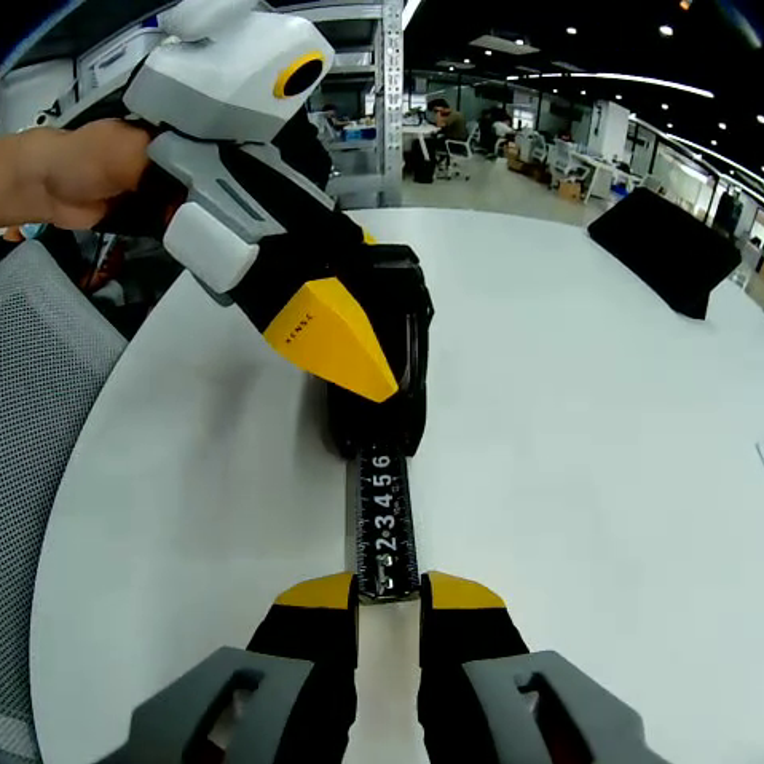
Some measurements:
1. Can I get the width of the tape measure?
I'd say 2.3 centimeters.
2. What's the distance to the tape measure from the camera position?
Approximately 12.9 centimeters.
